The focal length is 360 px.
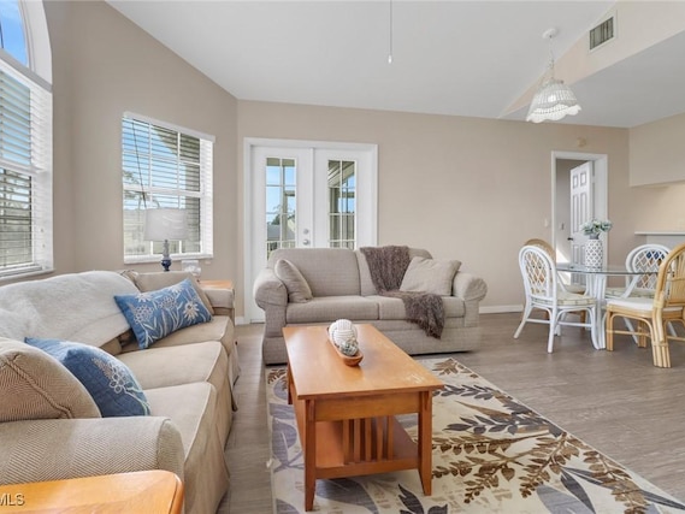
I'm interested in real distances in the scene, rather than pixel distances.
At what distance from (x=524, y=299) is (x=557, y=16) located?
335 centimetres

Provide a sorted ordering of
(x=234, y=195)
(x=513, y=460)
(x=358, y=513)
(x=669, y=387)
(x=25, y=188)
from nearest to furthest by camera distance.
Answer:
1. (x=358, y=513)
2. (x=513, y=460)
3. (x=25, y=188)
4. (x=669, y=387)
5. (x=234, y=195)

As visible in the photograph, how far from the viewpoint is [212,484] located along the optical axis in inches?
47.1

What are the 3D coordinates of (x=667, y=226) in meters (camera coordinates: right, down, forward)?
(4.85, -0.45, 5.60)

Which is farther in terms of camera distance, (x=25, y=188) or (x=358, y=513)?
(x=25, y=188)

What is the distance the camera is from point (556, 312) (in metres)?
3.34

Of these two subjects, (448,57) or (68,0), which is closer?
(68,0)

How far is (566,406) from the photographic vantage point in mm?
2212

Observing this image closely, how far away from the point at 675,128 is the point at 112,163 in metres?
6.66

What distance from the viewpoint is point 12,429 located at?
723 millimetres

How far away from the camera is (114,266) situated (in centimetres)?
285

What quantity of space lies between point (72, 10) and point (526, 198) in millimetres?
5310

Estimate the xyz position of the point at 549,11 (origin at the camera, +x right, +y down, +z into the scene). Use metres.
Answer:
(1.93, -2.30, 3.46)

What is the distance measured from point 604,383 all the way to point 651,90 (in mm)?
3577

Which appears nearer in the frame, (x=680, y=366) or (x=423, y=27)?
(x=680, y=366)

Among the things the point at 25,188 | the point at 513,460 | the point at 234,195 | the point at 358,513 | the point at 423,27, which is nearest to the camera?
the point at 358,513

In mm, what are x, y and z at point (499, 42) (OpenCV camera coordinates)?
(1584, -2181, 3731)

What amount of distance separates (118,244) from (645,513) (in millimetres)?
3484

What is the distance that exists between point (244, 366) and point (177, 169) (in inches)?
82.8

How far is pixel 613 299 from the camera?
134 inches

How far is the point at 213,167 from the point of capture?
3.92m

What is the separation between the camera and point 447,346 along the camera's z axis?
10.4 feet

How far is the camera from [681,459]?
1.71 meters
